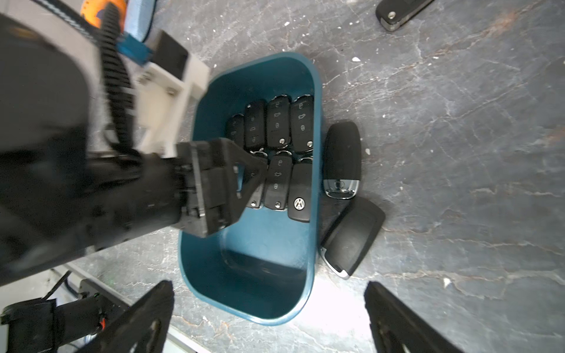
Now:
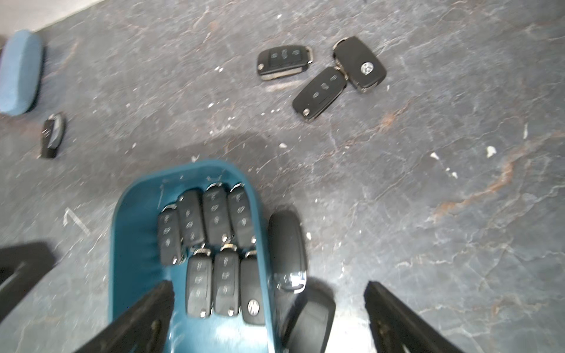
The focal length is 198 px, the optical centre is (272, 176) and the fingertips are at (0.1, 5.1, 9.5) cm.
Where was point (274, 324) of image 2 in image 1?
[318, 224]
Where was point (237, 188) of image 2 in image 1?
[301, 98]
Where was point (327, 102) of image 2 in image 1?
[420, 4]
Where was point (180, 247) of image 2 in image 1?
[243, 148]
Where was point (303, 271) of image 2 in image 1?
[356, 180]
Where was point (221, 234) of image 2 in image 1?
[280, 138]
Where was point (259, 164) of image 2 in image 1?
[326, 79]
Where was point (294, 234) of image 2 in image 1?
[353, 144]
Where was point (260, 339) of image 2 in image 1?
[302, 233]
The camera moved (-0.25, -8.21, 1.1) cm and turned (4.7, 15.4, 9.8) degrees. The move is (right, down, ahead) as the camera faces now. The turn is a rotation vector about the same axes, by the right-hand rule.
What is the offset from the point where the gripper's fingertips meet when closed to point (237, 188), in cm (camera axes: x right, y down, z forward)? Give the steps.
Same point in image 1: (301, 98)
Lens distortion: small, but non-square pixels can throw off triangulation
Depth ~ 23.6 cm
Right of the camera = (x - centre x) * depth / focal length = (237 - 272) * 23.6 / 198 = -4.2 cm
Down from the camera = (y - centre y) * depth / focal length = (188 - 176) * 23.6 / 198 = 1.4 cm
Offset = (right, down, depth) - fingertips = (-4.2, 1.4, 23.6) - (0.1, 5.1, 9.5) = (-4.3, -3.7, 14.1) cm
Between the fingers? no
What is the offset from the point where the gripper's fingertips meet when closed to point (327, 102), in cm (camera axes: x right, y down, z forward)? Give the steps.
Same point in image 1: (420, 4)
Lens distortion: small
Corrected for the turn = (420, 4) rotated by (-4.7, -15.4, -9.8) degrees = (321, 35)
Disparity in y = 35 - 102 = -67 px
Pixels from centre = 35 - 176 = -141 px
Depth = (focal length * move down - pixels from centre * move ahead) / disparity = (198 * (-8.21) - (-141) * 1.1) / (-67) = (-1625.58 - (-155.1)) / (-67) = -1470.48 / (-67) = 21.9 cm
Right of the camera ~ 6.1 cm
Down from the camera ~ -7.7 cm
Offset = (right, down, depth) - fingertips = (6.1, -7.7, 21.9) - (0.1, 5.1, 9.5) = (6.0, -12.8, 12.4) cm
Between the fingers? no
